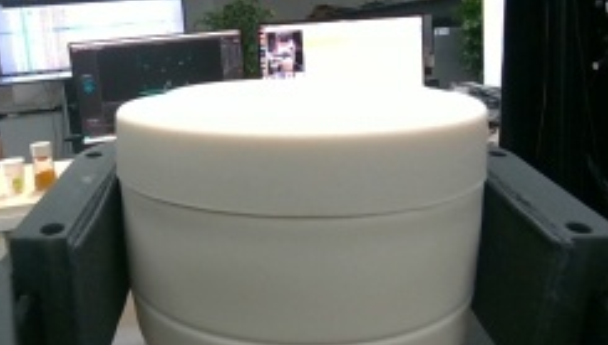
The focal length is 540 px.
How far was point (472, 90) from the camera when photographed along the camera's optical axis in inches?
70.94

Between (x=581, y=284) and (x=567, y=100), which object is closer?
(x=581, y=284)

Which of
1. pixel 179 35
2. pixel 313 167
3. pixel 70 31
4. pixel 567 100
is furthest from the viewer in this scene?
pixel 70 31

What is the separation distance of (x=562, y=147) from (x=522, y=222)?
4.218ft

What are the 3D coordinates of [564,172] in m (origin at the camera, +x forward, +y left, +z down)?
(1.267, -0.577, -0.002)

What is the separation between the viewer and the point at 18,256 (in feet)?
0.221

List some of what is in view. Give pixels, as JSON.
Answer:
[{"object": "cap", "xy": [301, 212]}]

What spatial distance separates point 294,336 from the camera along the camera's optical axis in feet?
0.228

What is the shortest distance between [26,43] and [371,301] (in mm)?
3926

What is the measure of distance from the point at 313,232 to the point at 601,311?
39mm

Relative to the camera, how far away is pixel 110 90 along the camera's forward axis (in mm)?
1564

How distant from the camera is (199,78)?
1.641m

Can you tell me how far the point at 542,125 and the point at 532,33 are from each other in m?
0.209

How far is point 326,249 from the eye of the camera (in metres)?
0.067

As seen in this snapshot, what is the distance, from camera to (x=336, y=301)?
0.069 meters

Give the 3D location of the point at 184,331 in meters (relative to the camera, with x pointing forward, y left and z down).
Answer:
(0.074, 0.017, 0.022)

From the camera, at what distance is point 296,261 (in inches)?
2.64

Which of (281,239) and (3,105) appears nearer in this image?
(281,239)
